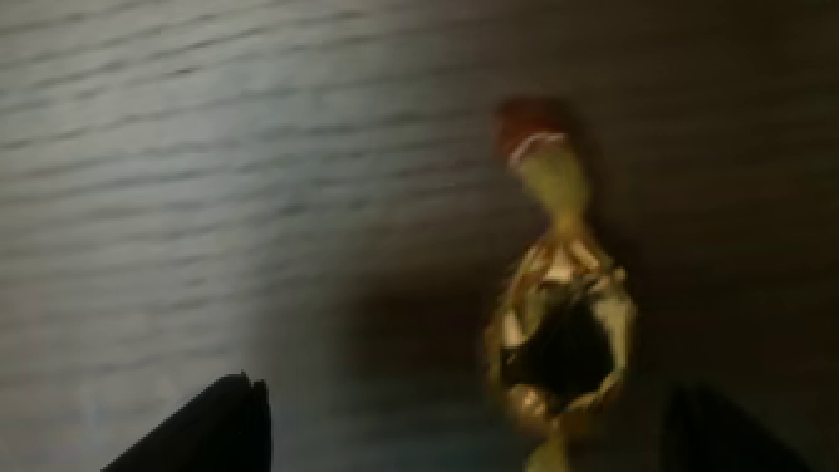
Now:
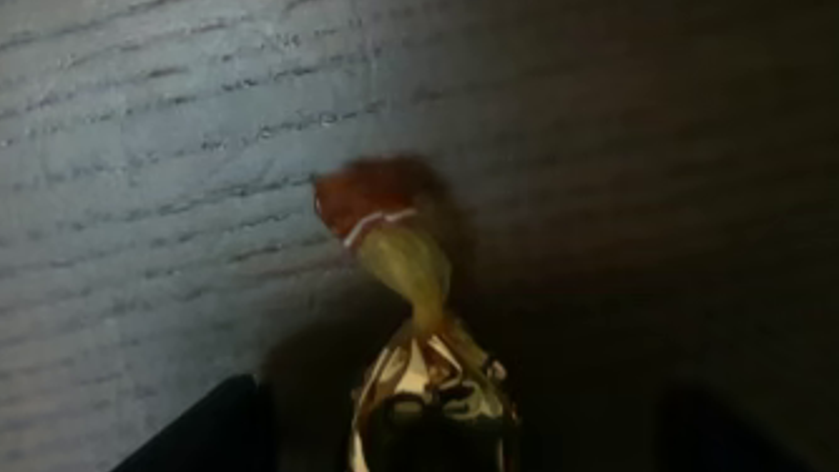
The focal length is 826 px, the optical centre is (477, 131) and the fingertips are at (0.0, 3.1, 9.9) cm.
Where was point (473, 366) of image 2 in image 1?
[605, 265]
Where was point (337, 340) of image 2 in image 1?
[470, 266]
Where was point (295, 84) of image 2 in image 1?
[461, 32]
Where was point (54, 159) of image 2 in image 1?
[252, 80]
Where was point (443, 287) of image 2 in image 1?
[583, 205]
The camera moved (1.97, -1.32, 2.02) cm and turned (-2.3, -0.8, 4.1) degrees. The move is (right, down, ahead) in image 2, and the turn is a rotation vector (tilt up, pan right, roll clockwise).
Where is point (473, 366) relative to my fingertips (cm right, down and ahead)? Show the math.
In image 1: (605, 265)
Lens distortion: small
Corrected for the turn = (605, 265) rotated by (2.3, 0.8, -4.1) degrees = (624, 222)
Disparity in x = 624 − 473 = 151 px
Pixels from centre = 624 − 477 = 147 px
Depth = (focal length × move right − pixels from centre × move ahead) / disparity = (826 × 1.97 − 147 × 2.02) / 151 = (1627.22 − 296.94) / 151 = 1330.28 / 151 = 8.8 cm
Right of the camera = (x − centre x) × depth / focal length = (473 − 477) × 8.8 / 826 = 0.0 cm
Down from the camera = (y − centre y) × depth / focal length = (366 − 131) × 8.8 / 826 = 2.5 cm
Offset = (right, down, depth) − fingertips = (0.0, 2.5, 8.8) − (0.0, 3.1, 9.9) = (0.0, -0.6, -1.1) cm
If I closed now, would that point be between the fingertips? yes
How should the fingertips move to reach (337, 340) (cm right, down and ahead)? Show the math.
In image 1: (470, 266)
Lens distortion: small
Corrected for the turn = (470, 266) rotated by (2.3, 0.8, -4.1) degrees = (490, 232)
Disparity in x = 490 − 337 = 153 px
Pixels from centre = 490 − 477 = 13 px
Depth = (focal length × move right − pixels from centre × move ahead) / disparity = (826 × 1.97 − 13 × 2.02) / 153 = (1627.22 − 26.26) / 153 = 1600.96 / 153 = 10.5 cm
Right of the camera = (x − centre x) × depth / focal length = (337 − 477) × 10.5 / 826 = -1.8 cm
Down from the camera = (y − centre y) × depth / focal length = (340 − 131) × 10.5 / 826 = 2.7 cm
Offset = (right, down, depth) − fingertips = (-1.8, 2.7, 10.5) − (0.0, 3.1, 9.9) = (-1.8, -0.4, 0.6) cm
If I closed now, would that point be between the fingertips? maybe
